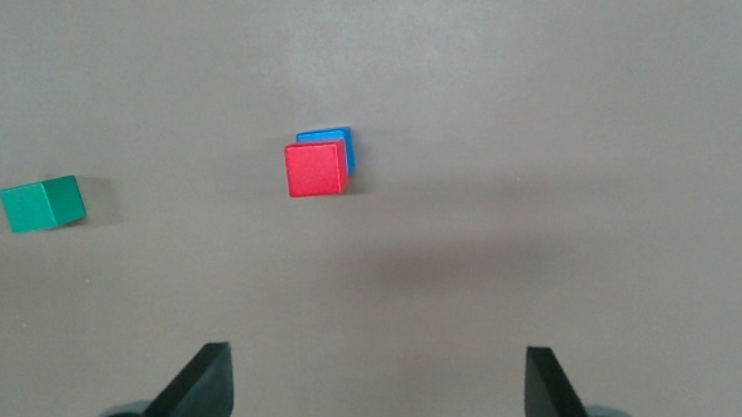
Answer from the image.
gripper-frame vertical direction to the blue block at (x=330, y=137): up
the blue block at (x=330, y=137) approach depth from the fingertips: 35.7 centimeters
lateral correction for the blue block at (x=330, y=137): left
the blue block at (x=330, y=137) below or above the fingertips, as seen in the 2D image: above
